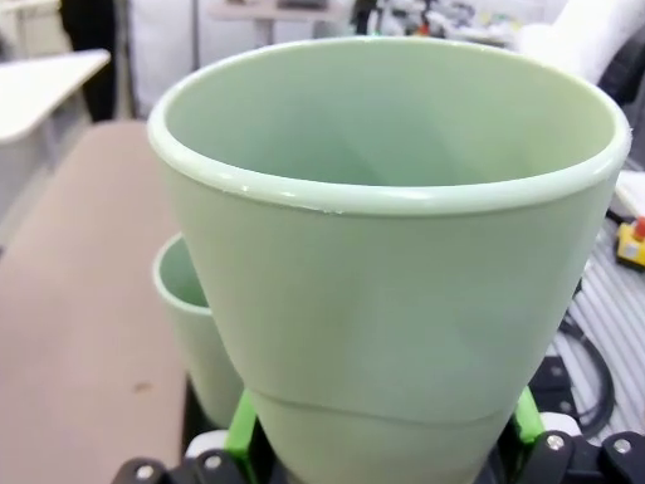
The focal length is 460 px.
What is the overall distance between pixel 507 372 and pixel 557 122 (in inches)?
2.02

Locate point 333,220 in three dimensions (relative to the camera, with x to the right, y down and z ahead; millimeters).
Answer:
(1, -2, 52)

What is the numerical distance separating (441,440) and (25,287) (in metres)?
0.538

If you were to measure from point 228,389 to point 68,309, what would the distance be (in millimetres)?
256

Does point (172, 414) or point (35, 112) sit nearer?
point (172, 414)

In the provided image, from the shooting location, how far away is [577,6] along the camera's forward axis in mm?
547

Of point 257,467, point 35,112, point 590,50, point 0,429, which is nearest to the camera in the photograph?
point 257,467

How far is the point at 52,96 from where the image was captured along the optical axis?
0.951 m

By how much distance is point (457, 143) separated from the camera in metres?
0.107

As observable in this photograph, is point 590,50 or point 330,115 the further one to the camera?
point 590,50

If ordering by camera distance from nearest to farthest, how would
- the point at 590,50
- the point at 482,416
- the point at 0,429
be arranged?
the point at 482,416 → the point at 0,429 → the point at 590,50

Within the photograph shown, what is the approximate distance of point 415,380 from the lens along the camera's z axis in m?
0.067

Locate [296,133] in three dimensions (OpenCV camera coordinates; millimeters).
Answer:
(-6, -26, 108)

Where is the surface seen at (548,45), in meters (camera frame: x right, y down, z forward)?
(0.326, -0.285, 0.566)

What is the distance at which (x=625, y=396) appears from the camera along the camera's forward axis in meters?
0.550

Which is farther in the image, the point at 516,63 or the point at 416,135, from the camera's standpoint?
the point at 416,135

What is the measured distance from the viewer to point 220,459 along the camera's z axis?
94 mm

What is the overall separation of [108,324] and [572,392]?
1.981ft

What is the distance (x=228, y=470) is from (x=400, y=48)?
0.105m

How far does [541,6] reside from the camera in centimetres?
162.7

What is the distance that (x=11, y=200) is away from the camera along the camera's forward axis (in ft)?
5.710

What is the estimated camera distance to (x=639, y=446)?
7.8 cm

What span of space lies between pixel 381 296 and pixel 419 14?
2410 mm
